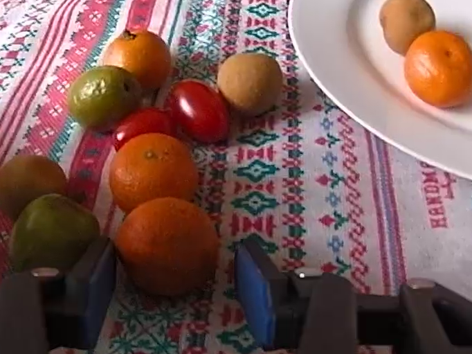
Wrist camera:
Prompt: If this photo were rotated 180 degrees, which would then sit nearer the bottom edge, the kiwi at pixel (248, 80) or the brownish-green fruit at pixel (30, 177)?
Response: The kiwi.

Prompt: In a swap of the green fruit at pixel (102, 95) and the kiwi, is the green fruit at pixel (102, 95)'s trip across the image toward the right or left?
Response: Right.

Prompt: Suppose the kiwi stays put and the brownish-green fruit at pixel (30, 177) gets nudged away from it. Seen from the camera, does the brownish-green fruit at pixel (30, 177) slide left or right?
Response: Left.

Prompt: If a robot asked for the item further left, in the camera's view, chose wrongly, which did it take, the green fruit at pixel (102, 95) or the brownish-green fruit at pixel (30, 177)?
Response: The green fruit.

